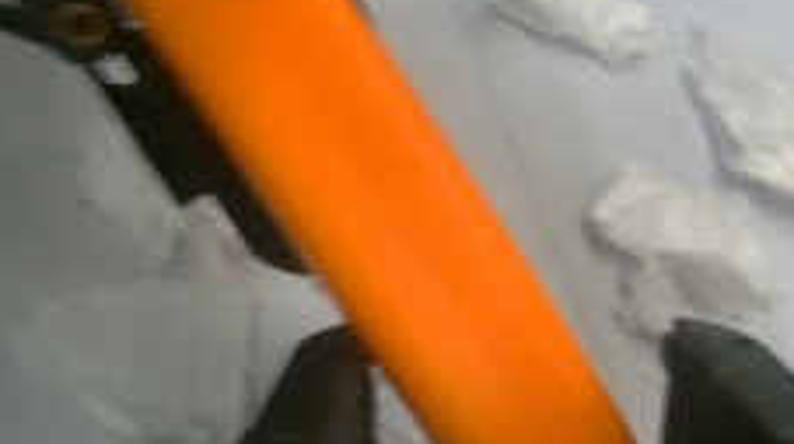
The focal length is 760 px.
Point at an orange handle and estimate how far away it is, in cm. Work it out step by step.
Location: (260, 36)
Endpoints: (396, 387), (540, 289)
Apparent size = √((540 − 396)² + (387 − 289)²) = 174 px
Physical size ≈ 1.9 cm
Depth = focal length × physical size / apparent size = 760 × 1.9 / 174 = 8.3 cm
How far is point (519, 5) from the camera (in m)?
0.259
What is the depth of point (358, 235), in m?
0.079
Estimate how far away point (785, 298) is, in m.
0.236
